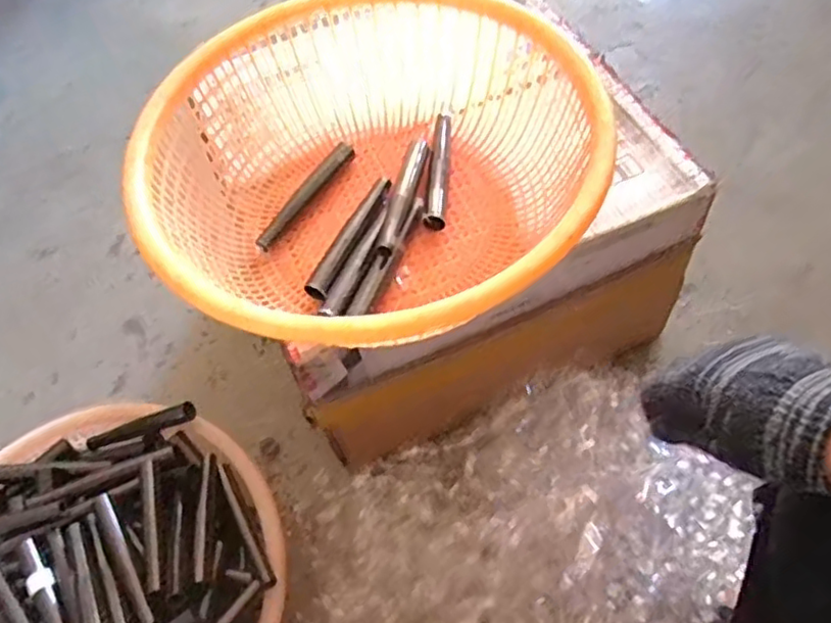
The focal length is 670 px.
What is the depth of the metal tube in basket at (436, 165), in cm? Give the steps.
Edge pixels: (443, 114), (432, 231)
Physical size ~ 12.0 cm
Size in the image = sqrt((443 - 432)**2 + (231 - 114)**2) = 118 px
Distance = focal length * physical size / size in the image = 670 * 12.0 / 118 = 68.1 cm
